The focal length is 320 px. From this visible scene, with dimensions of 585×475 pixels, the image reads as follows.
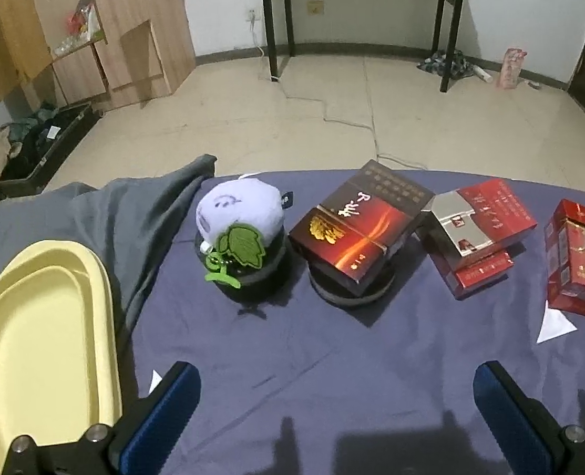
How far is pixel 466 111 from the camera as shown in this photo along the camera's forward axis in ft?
4.183

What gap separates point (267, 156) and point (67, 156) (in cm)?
115.3

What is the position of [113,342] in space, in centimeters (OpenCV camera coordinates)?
(-14.7, 7.9, 22.0)

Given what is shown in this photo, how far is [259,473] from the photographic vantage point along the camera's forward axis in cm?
18.0

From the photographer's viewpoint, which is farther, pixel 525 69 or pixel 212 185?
pixel 525 69

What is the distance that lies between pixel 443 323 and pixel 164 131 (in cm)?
142.1

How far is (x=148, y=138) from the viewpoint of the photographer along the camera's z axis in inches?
51.63

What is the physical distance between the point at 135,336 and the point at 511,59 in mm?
2054

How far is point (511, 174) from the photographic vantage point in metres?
0.999

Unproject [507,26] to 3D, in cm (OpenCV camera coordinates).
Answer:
(125.1, -137.3, 133.2)

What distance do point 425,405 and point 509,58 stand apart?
196.5 centimetres

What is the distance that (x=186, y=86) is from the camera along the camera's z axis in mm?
1617

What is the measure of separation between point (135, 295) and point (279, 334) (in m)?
0.138

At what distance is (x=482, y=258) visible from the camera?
0.711ft

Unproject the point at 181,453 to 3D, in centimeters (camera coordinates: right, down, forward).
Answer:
(-9.0, 15.7, 19.1)

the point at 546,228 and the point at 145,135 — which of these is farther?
the point at 145,135

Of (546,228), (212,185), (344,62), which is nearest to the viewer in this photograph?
(546,228)

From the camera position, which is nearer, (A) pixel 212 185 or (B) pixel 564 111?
(A) pixel 212 185

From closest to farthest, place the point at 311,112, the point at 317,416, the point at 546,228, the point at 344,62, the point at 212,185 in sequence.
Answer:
the point at 317,416
the point at 546,228
the point at 212,185
the point at 311,112
the point at 344,62

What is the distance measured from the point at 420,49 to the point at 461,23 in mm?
325

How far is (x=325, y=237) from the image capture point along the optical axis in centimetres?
19.4

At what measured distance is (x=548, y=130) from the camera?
119.7 centimetres

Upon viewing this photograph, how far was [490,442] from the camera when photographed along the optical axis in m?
0.165
